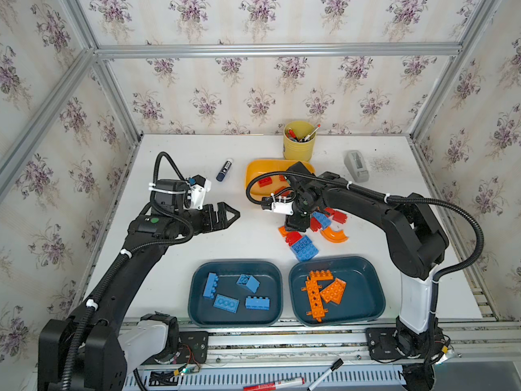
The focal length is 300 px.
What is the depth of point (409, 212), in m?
0.56
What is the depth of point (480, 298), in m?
0.85
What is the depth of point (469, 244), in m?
0.98
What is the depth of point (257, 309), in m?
0.80
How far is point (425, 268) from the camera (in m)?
0.51
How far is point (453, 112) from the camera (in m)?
1.07
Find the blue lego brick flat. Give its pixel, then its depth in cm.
(209, 290), 80.2 cm
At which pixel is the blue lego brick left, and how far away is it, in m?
(221, 301), 0.806 m
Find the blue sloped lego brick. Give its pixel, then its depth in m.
(250, 282), 0.823 m
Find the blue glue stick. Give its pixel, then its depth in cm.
(224, 168), 109.9 cm
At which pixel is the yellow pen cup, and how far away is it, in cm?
(299, 136), 110.1 cm
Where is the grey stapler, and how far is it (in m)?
(353, 159), 1.117 m
